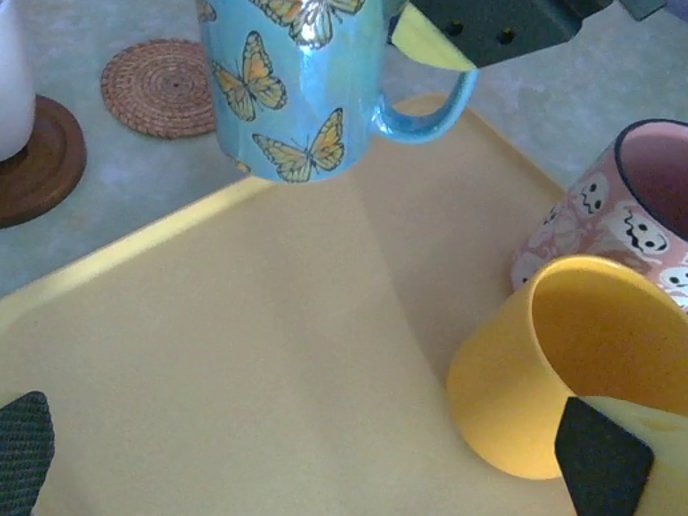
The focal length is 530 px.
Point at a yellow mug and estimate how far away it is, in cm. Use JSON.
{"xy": [576, 366], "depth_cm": 28.4}
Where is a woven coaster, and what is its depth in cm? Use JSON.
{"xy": [160, 88], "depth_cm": 39.2}
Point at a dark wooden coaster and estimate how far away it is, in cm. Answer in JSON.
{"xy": [3, 172], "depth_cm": 32.4}
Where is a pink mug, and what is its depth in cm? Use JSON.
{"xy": [643, 219], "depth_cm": 23.6}
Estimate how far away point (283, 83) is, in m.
0.21
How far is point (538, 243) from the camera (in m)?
0.31
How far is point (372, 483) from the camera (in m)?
0.26
